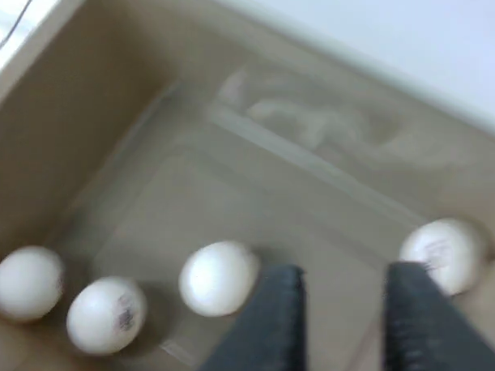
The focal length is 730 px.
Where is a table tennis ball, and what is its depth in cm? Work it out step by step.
Position in the image: (26, 287)
Opposite edges: (25, 247), (25, 321)
Size in pixels = 321 - 247 = 74 px
Real size: about 4.2 cm
Distance from the camera = focal length * real size / size in pixels = 730 * 4.2 / 74 = 41.4 cm
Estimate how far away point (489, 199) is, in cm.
40.5
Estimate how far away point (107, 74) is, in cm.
44.8
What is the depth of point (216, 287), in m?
0.414
